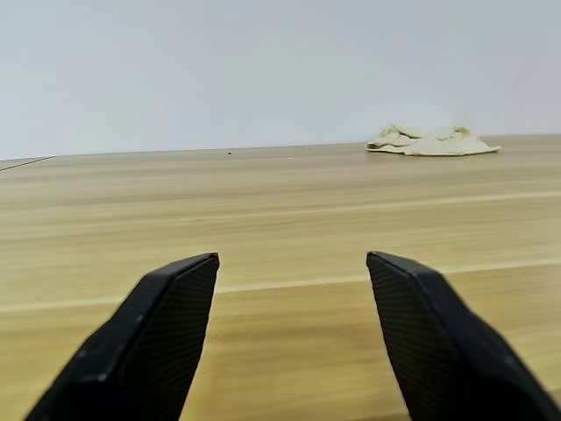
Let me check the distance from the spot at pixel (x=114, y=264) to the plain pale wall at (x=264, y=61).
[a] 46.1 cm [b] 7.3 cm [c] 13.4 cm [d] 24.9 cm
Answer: [a]
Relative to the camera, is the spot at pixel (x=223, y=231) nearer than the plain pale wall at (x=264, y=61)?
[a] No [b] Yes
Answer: [b]
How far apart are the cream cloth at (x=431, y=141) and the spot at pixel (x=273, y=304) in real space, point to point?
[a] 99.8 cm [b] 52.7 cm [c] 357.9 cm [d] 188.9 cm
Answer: [b]
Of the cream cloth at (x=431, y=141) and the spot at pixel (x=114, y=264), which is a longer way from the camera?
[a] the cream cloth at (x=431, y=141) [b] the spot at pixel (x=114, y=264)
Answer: [a]
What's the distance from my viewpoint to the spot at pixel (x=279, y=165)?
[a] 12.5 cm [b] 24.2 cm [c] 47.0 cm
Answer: [c]
